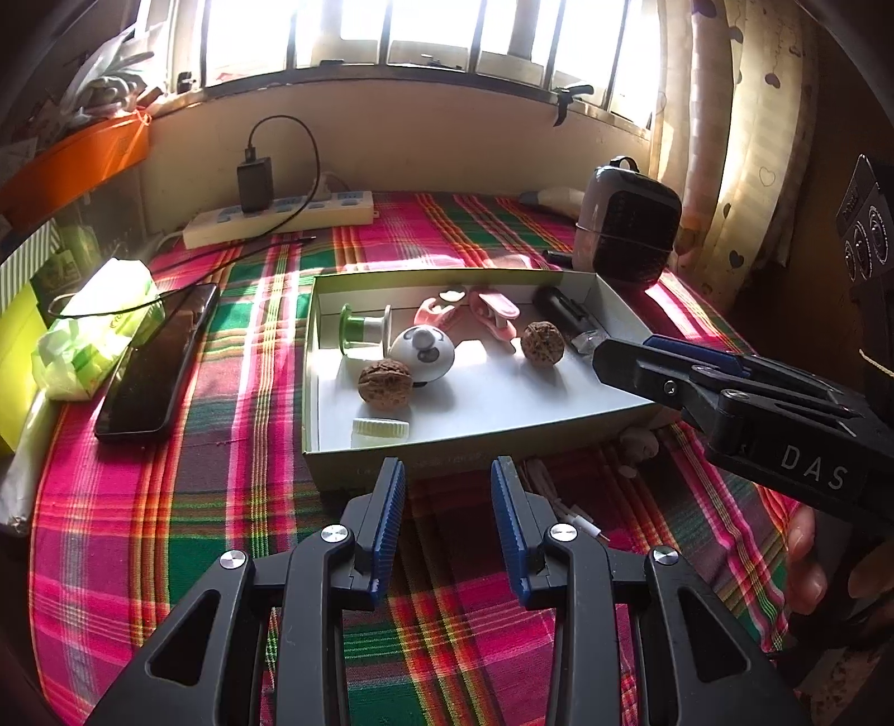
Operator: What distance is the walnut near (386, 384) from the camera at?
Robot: approximately 0.180 metres
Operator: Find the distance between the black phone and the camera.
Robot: approximately 0.189 metres
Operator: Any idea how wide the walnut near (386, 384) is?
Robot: approximately 0.029 metres
